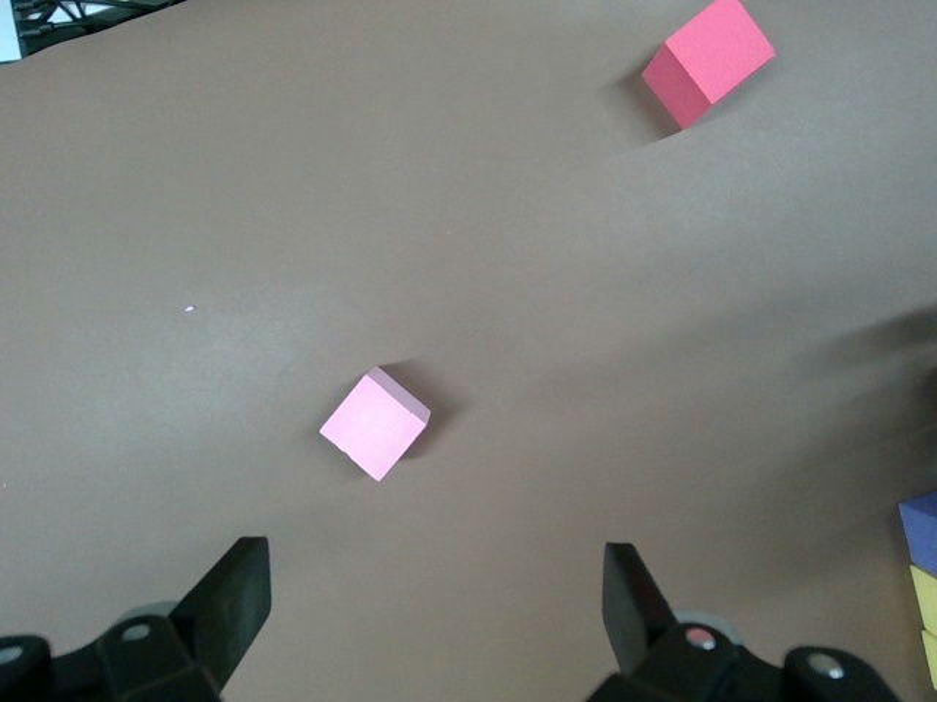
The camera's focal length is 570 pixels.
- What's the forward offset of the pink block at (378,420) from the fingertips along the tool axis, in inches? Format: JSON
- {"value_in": 10.9}
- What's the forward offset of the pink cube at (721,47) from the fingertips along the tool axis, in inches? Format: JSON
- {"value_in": 11.0}
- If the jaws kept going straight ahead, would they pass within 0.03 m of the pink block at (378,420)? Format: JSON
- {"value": false}
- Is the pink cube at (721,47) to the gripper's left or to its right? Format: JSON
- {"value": "right"}
